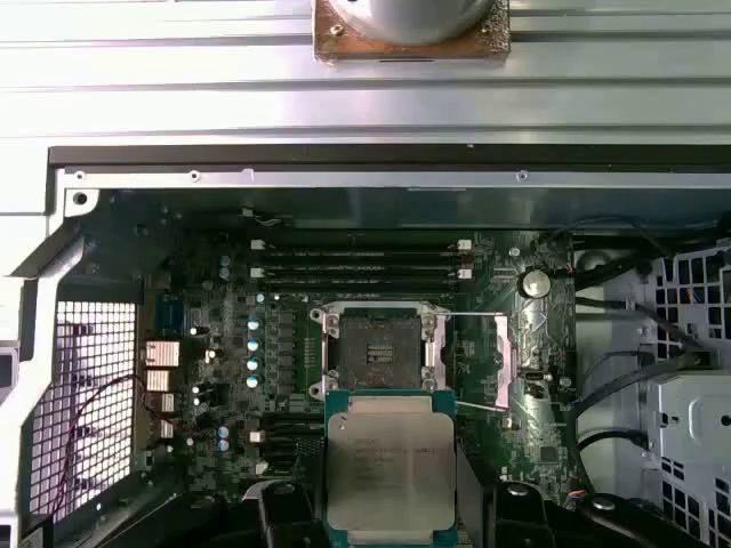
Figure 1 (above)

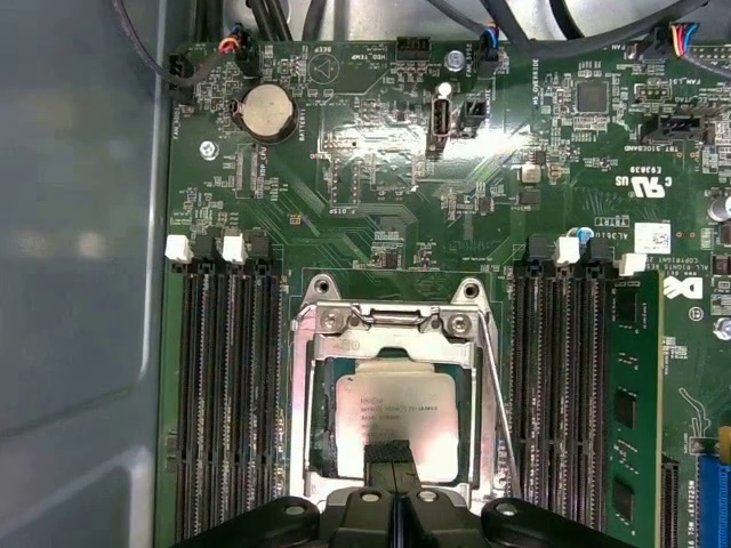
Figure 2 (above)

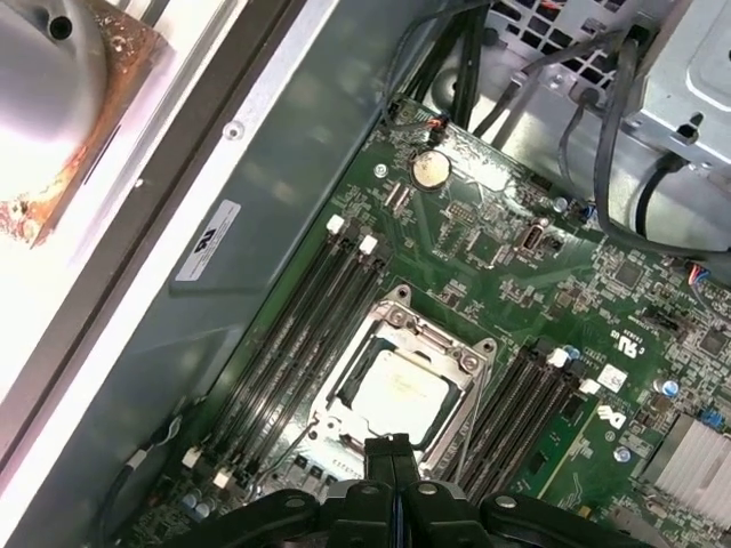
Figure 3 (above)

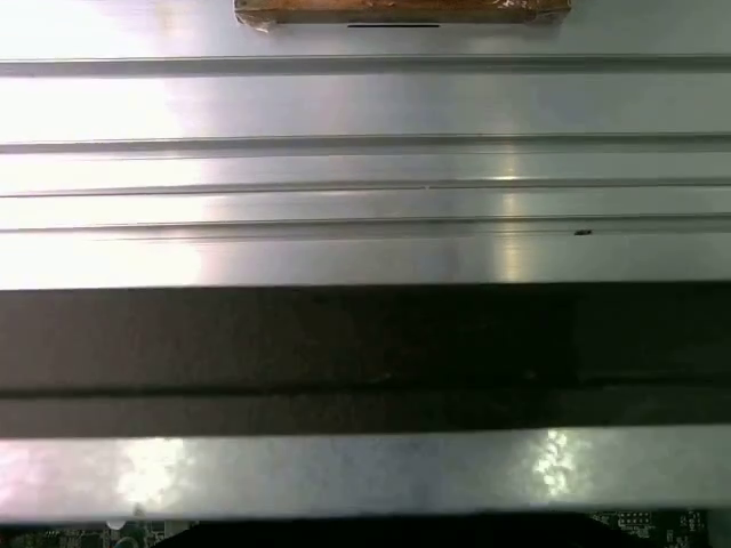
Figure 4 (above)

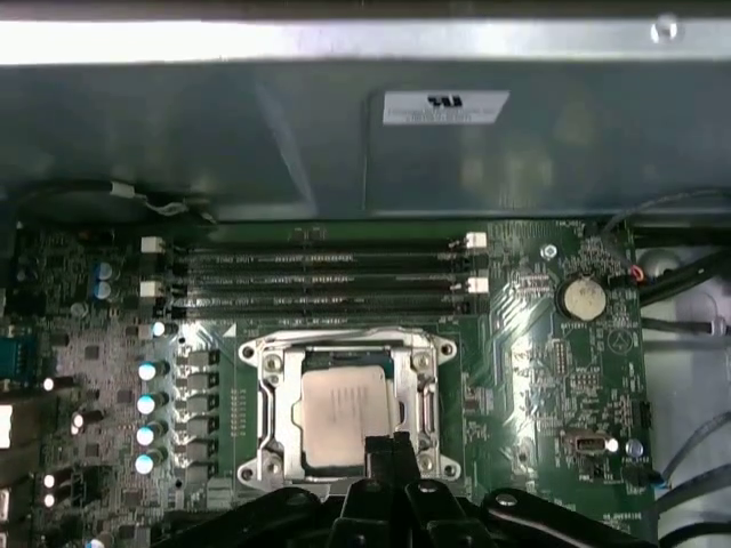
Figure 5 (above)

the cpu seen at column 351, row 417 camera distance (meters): 0.204
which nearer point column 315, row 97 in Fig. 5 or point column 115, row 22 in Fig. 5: point column 115, row 22 in Fig. 5
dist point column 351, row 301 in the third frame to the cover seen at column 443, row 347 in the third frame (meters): 0.056
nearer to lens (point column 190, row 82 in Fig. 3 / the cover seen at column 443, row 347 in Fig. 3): cover seen at column 443, row 347 in Fig. 3
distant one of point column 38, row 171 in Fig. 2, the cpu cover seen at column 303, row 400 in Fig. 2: cpu cover seen at column 303, row 400 in Fig. 2
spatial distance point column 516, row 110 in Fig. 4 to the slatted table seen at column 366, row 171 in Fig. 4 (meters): 0.079
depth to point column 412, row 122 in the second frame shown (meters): 0.173
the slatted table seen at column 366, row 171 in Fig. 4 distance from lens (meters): 0.219
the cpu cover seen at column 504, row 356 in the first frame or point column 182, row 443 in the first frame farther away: point column 182, row 443 in the first frame
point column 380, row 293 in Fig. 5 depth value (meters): 0.217
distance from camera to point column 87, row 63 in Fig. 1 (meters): 0.373
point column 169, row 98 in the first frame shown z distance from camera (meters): 0.370
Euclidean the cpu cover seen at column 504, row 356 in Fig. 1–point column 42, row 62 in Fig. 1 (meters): 0.432
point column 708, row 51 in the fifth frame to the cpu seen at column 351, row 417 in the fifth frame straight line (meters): 0.175
